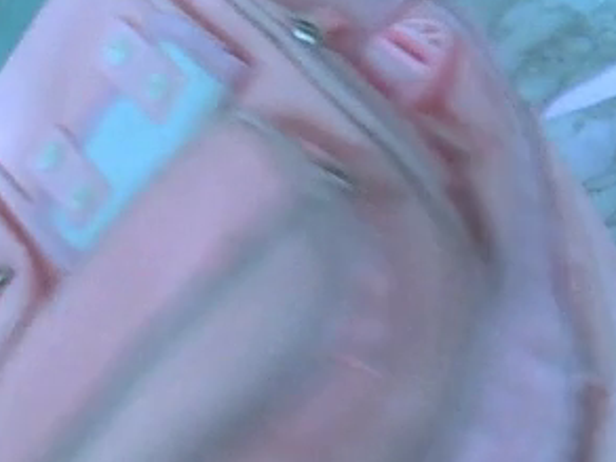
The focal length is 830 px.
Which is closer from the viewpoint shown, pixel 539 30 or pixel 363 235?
pixel 363 235

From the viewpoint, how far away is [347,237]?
25.8 centimetres

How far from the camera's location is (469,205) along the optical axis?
27.1 centimetres

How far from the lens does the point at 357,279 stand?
251 mm

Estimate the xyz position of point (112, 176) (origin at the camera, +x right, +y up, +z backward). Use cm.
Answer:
(-8.1, 2.3, -33.9)

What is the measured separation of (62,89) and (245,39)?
90mm

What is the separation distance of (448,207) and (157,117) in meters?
0.134

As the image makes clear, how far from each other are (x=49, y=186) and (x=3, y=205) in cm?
2.9

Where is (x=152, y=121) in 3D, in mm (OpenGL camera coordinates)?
(-64, 45, -342)

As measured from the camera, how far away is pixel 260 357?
247 millimetres

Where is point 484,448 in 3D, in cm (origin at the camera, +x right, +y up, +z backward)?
(4.7, -5.9, -23.1)

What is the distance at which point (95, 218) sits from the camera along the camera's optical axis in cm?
33.8

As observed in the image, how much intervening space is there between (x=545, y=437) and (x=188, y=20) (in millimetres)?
219

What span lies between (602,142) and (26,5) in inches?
10.58

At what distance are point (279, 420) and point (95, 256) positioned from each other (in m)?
0.113

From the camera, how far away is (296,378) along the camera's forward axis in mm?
242

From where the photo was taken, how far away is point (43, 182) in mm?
356

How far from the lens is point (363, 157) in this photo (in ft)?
0.918

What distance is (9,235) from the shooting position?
360 millimetres
